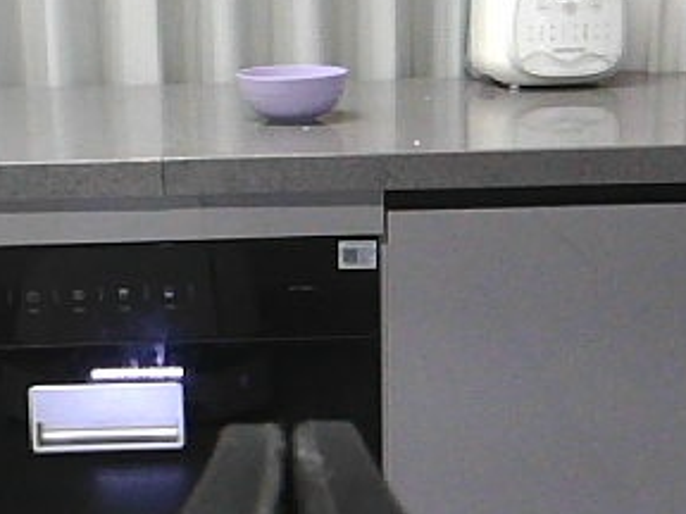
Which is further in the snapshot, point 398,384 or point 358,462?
point 398,384

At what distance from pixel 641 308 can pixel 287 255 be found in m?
0.373

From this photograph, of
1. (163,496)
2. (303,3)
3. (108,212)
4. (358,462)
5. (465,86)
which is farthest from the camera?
(303,3)

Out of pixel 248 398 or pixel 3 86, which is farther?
pixel 3 86

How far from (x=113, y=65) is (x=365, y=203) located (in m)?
0.748

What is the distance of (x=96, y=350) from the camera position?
1.236 meters

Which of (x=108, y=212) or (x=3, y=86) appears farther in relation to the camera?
(x=3, y=86)

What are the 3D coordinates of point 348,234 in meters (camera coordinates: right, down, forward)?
(0.006, -0.023, 1.219)

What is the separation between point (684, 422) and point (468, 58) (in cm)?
71.6

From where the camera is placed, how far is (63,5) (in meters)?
1.752

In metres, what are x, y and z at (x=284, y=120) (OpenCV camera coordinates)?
(-0.067, -0.159, 1.364)

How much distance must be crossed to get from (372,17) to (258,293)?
0.700 m

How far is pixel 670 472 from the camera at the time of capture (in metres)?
1.309

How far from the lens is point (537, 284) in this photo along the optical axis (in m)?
1.239

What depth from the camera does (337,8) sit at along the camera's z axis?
5.886ft

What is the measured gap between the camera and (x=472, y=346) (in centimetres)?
125.5

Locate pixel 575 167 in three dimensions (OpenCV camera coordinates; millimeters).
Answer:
(233, -90, 1198)

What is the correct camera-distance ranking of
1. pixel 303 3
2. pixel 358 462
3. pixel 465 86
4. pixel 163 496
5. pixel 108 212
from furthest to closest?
pixel 303 3 > pixel 465 86 > pixel 163 496 > pixel 108 212 > pixel 358 462

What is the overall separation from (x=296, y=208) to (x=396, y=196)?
10.3 cm

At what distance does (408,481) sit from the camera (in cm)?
129.5

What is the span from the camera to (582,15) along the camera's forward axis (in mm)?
1580

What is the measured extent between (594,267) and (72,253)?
0.537 meters

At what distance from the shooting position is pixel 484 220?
1.216m
